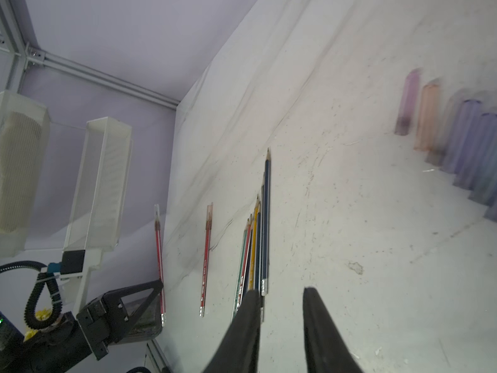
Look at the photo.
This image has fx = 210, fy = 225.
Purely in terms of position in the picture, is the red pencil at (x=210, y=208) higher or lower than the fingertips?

higher

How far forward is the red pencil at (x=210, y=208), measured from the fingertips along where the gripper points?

0.307 m

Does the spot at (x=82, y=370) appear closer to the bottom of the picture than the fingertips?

yes

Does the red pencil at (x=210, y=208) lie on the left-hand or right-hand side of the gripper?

left

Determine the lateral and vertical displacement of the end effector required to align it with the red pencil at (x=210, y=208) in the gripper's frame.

0.146 m to the left, 0.160 m down

